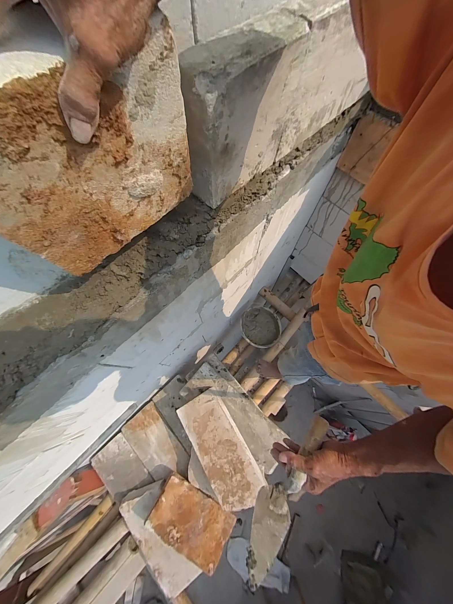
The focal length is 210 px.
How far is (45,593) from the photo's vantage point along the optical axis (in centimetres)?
106.9

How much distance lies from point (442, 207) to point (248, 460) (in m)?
1.084

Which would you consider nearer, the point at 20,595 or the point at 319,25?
the point at 319,25

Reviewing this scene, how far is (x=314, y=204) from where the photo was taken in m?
1.028

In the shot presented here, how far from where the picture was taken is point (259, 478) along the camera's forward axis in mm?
901

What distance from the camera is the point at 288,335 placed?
4.373ft

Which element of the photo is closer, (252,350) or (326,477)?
(326,477)

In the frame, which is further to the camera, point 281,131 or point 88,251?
point 281,131

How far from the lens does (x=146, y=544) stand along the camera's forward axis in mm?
996

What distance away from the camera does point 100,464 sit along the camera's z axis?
1125 millimetres

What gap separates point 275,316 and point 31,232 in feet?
4.193

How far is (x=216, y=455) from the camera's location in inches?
36.48

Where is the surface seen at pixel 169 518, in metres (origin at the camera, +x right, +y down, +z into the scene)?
(-0.260, 0.988, 0.934)

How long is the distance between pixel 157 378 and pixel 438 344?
1.093 metres

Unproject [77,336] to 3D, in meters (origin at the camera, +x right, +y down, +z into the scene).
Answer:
(-0.270, 0.064, 0.376)

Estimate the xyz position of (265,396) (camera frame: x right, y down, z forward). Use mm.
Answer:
(245, 584, 1265)

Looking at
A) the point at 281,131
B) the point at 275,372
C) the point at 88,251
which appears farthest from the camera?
the point at 275,372

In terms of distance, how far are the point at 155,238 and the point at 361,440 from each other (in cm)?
55.3

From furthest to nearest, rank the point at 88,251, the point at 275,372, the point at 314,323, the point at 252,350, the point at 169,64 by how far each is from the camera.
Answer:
the point at 252,350
the point at 275,372
the point at 314,323
the point at 88,251
the point at 169,64

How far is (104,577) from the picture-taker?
1.046 meters

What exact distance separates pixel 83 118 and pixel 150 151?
0.298ft

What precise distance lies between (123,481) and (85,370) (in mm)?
1041

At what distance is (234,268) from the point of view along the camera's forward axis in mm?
756
